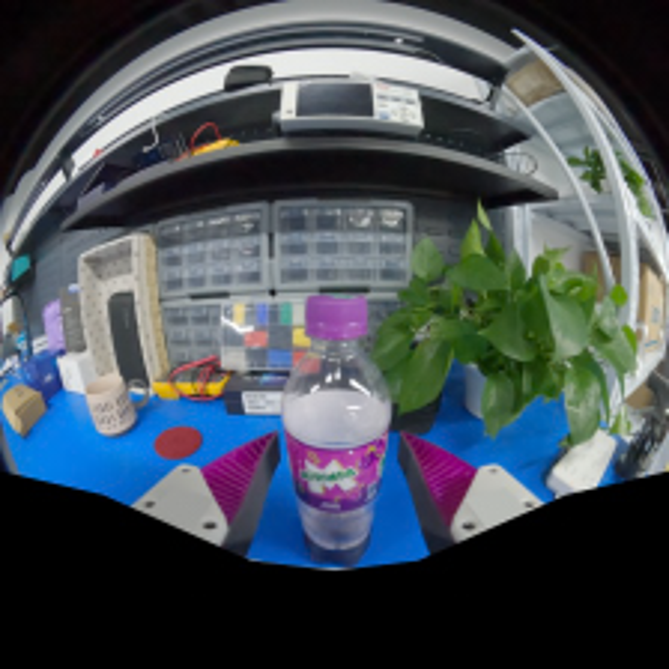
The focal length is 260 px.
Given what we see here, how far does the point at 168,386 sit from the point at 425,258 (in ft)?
1.731

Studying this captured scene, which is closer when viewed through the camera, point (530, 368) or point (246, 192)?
point (530, 368)

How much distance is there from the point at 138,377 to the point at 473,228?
702 mm

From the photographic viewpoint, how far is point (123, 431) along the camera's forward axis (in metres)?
0.323

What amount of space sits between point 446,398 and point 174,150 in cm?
86.0

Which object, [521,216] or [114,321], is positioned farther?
[521,216]

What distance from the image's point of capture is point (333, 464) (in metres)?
0.117

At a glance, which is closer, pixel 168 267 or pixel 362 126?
pixel 362 126

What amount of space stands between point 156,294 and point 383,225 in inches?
19.90

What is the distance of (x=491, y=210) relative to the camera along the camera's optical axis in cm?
61.2

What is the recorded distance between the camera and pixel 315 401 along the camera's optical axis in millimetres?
116

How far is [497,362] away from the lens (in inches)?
12.64

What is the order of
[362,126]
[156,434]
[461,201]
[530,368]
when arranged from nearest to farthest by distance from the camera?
[530,368]
[362,126]
[156,434]
[461,201]

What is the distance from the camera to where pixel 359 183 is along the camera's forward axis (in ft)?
1.808

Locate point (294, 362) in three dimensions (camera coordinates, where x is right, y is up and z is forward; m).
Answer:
(-0.076, -0.054, 0.475)

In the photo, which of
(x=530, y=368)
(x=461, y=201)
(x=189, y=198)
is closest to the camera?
(x=530, y=368)

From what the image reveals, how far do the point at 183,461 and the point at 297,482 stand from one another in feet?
0.886

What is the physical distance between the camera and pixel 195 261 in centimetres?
48.1

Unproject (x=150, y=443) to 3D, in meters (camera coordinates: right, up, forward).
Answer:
(-0.300, -0.179, 0.314)

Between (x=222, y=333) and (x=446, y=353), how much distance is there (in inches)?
15.63

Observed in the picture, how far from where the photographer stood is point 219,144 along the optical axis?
13.23 inches

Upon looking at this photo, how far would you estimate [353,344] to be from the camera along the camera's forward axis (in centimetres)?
12.4

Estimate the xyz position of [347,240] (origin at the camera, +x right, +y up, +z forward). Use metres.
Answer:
(0.024, 0.179, 0.481)
